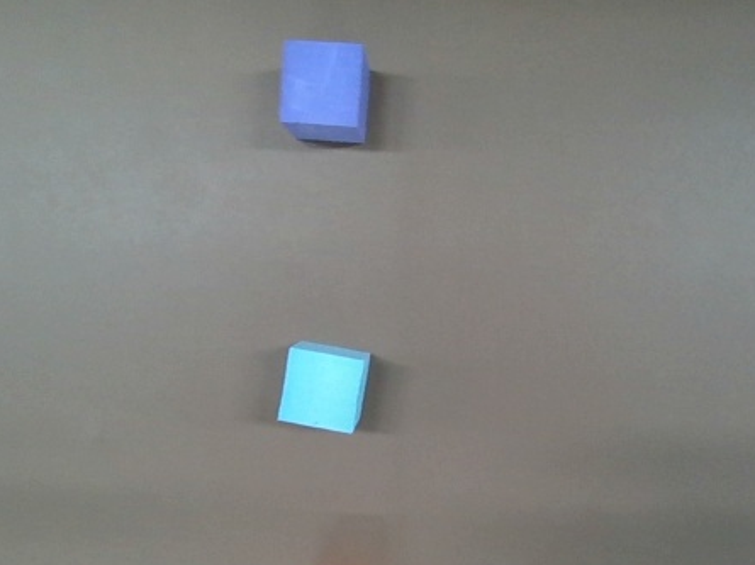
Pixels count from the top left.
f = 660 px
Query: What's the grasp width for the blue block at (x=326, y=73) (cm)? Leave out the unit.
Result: 6.6
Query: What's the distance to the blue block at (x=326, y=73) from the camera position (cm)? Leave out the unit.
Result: 48.4
